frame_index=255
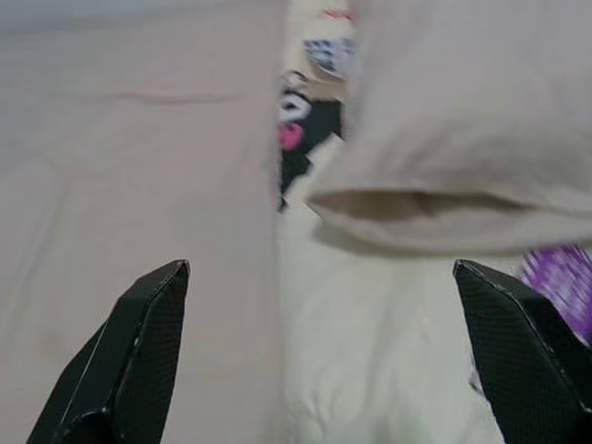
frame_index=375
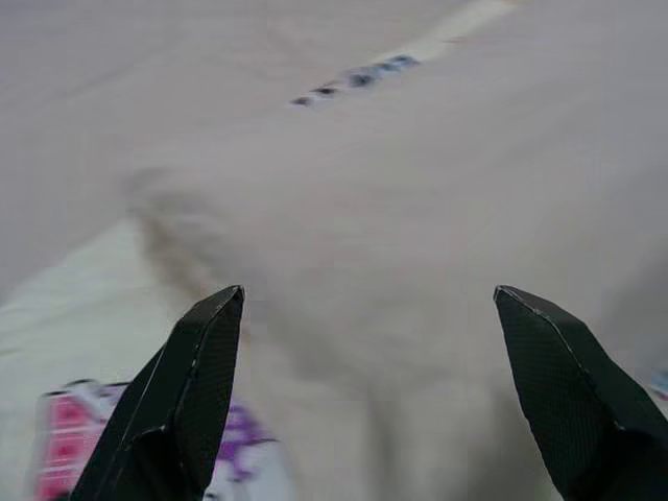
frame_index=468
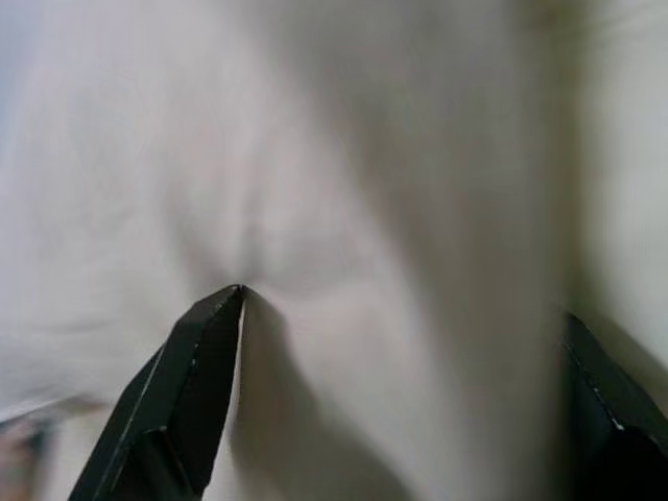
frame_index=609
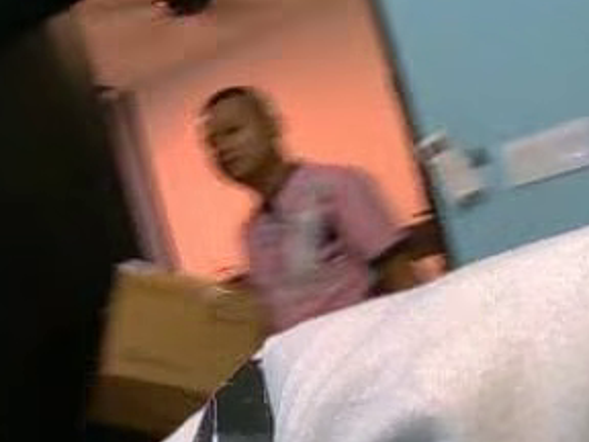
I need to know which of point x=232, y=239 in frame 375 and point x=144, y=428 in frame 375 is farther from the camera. Point x=232, y=239 in frame 375
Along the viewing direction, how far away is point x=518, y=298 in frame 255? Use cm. 8.7 cm
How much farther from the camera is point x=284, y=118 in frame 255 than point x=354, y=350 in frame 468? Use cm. 54.5 cm
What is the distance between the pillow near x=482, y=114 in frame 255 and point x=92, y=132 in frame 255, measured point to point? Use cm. 65.1 cm
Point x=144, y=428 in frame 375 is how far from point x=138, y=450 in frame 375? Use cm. 0.3 cm
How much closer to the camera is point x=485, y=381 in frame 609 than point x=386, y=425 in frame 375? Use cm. 20.2 cm
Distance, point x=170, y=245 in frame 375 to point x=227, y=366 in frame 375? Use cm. 32.8 cm
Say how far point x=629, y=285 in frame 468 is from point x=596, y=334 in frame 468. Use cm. 1.3 cm
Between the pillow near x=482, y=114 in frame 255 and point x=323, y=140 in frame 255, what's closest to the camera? The pillow near x=482, y=114 in frame 255
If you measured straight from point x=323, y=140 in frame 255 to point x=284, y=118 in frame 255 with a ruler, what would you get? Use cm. 8.0 cm
